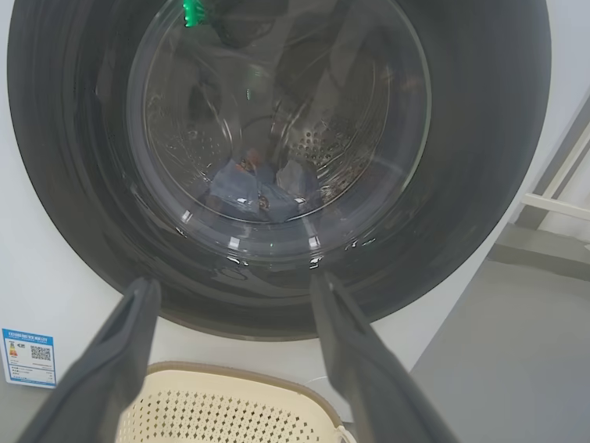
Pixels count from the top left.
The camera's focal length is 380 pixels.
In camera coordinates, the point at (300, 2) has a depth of 13 in.
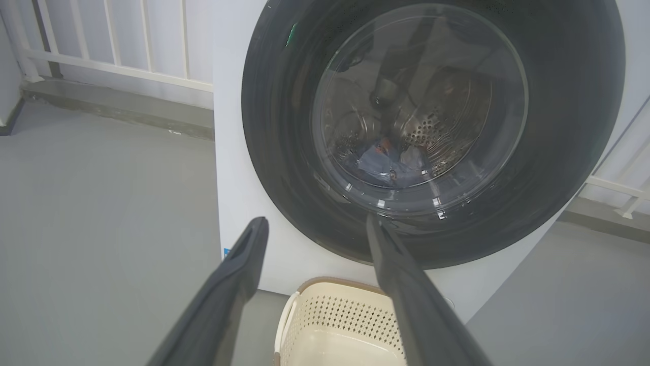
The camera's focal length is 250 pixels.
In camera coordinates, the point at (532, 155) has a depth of 12 in.
